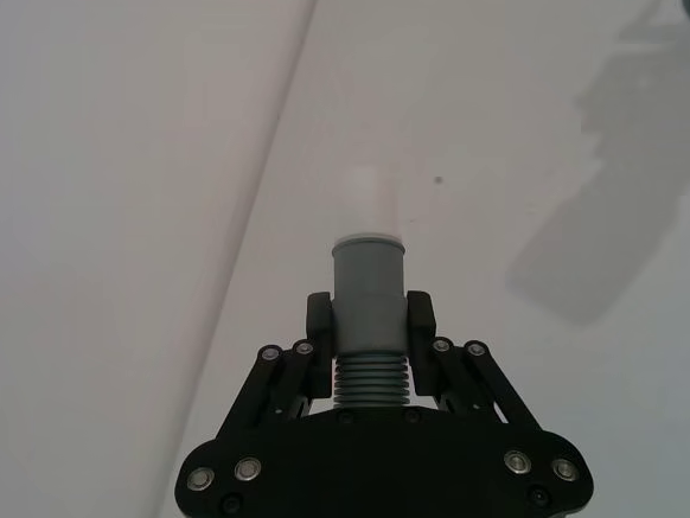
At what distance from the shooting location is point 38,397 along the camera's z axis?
338 mm

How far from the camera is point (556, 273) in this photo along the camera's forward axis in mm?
252

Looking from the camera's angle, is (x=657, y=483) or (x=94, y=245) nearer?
(x=657, y=483)

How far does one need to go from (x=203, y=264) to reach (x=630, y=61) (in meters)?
0.34

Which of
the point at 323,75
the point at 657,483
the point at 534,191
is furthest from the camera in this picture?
the point at 323,75

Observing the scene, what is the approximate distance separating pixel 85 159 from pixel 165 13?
134 millimetres

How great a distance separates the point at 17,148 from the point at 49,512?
0.26 meters

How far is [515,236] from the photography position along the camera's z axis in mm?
274

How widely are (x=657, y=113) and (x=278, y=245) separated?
10.51 inches

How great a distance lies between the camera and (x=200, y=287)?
408 millimetres

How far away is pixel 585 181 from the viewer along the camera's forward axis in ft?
0.85

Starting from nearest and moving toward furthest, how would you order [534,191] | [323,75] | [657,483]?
[657,483], [534,191], [323,75]

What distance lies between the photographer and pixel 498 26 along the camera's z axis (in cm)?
30.8

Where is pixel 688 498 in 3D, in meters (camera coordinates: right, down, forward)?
(0.141, 0.099, 0.190)

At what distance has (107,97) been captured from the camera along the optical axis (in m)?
0.37

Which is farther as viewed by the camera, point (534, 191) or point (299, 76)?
point (299, 76)

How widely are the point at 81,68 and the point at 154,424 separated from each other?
0.29 meters

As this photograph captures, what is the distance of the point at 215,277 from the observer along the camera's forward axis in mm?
410

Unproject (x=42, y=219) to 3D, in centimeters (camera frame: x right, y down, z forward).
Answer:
(-21.8, -2.8, 33.7)

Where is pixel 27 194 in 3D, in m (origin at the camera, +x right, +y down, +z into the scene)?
(-0.224, -0.045, 0.330)

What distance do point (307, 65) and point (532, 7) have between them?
7.26 inches

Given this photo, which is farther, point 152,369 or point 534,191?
point 152,369

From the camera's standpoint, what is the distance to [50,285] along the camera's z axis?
0.34 metres
